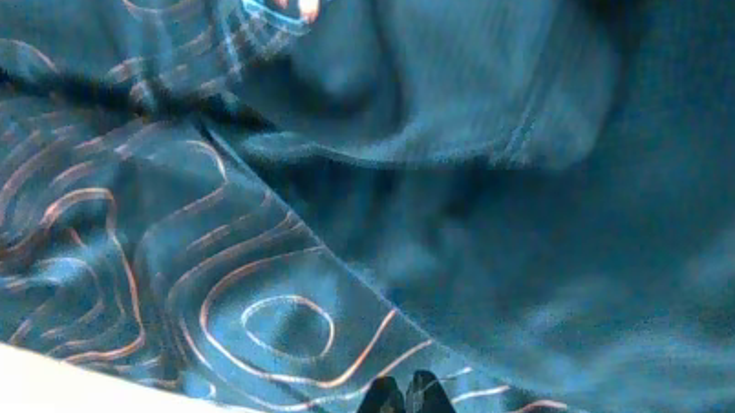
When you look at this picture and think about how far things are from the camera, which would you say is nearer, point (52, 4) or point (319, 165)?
point (319, 165)
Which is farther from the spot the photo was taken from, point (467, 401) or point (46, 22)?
point (46, 22)
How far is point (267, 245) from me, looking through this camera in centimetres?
19.6
